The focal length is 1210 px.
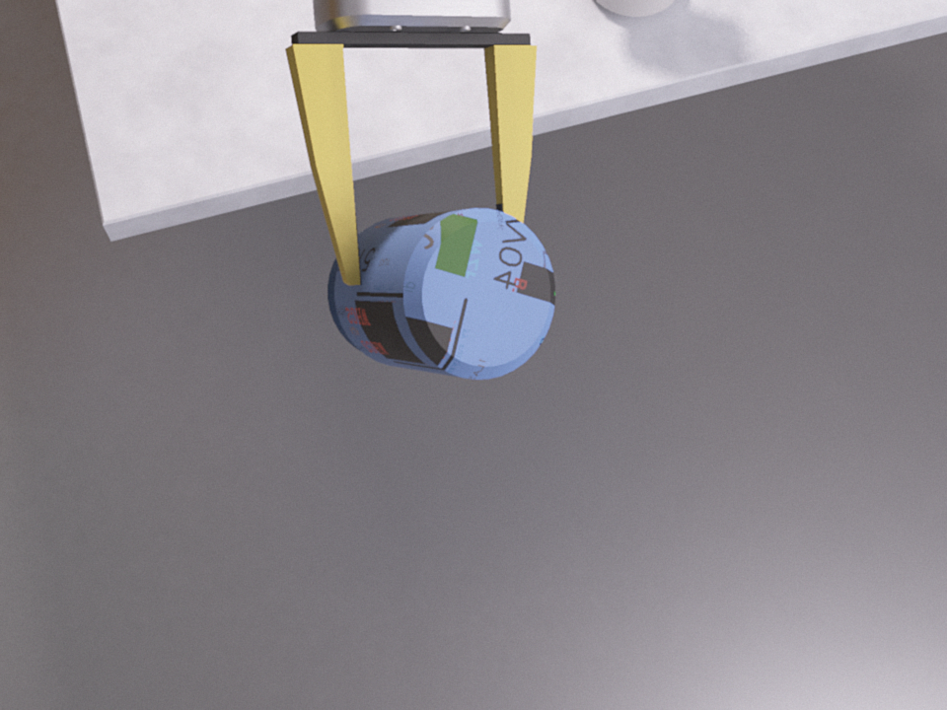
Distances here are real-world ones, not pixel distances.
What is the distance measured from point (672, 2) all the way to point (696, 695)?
1.02 m

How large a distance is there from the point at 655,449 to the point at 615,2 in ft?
3.06

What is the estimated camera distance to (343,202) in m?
0.54

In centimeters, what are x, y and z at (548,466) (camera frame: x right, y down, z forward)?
(11.4, 17.0, 184.1)

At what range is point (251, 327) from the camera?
1.93m

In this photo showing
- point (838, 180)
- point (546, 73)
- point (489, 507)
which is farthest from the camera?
point (838, 180)

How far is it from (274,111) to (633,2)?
1.057ft

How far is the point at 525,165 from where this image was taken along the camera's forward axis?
58.1 centimetres

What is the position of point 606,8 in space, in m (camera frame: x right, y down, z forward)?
(0.116, -0.304, 1.066)

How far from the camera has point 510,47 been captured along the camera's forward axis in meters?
0.57

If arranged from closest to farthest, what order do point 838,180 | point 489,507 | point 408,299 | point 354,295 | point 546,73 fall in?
point 408,299 < point 354,295 < point 546,73 < point 489,507 < point 838,180

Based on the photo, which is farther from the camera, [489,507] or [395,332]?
[489,507]

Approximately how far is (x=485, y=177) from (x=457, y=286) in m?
1.56

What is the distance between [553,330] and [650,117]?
17.57 inches

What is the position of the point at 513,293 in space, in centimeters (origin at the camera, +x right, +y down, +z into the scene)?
(1.7, -2.7, 52.5)

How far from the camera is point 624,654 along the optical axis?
1.73m

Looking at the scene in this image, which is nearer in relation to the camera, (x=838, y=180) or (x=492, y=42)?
(x=492, y=42)

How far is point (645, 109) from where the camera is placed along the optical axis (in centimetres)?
210.9

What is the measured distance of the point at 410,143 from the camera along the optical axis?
101.0cm

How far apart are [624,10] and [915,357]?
3.545 ft

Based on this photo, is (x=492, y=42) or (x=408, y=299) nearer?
(x=408, y=299)

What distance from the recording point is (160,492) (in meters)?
1.81

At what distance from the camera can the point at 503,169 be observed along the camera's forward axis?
22.67 inches
